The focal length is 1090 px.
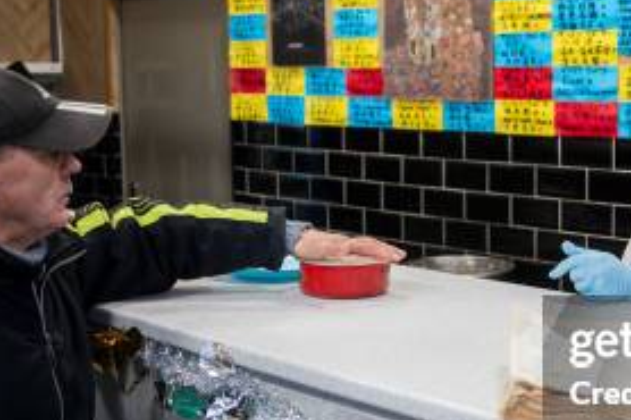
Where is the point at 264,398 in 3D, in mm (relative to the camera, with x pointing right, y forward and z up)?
(-84, 1835, -314)

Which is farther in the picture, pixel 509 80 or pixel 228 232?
pixel 509 80

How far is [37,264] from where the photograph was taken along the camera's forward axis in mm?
1860

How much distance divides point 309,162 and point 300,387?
3101mm

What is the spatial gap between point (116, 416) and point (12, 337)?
51 centimetres

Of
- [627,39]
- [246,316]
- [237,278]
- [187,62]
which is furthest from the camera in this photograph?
[187,62]

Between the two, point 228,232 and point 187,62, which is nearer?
point 228,232

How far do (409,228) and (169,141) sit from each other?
1829mm

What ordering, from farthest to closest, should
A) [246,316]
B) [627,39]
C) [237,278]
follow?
[627,39] → [237,278] → [246,316]

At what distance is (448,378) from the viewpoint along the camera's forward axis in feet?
5.25

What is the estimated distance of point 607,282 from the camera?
6.08 feet

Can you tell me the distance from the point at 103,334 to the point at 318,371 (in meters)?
0.63

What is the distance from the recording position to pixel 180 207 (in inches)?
93.7

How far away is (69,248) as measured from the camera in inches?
78.4

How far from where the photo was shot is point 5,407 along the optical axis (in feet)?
5.86

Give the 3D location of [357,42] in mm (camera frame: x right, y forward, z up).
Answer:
(176, 4518, 697)

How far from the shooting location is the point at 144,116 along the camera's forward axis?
587 cm

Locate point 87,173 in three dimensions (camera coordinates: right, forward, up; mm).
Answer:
(-1270, 6256, 204)

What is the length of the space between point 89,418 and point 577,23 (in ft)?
7.73

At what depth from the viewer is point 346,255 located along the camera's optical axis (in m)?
2.29

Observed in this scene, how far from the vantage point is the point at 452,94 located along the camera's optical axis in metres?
4.14

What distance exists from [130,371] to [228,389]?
366mm

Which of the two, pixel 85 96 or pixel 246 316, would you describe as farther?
pixel 85 96
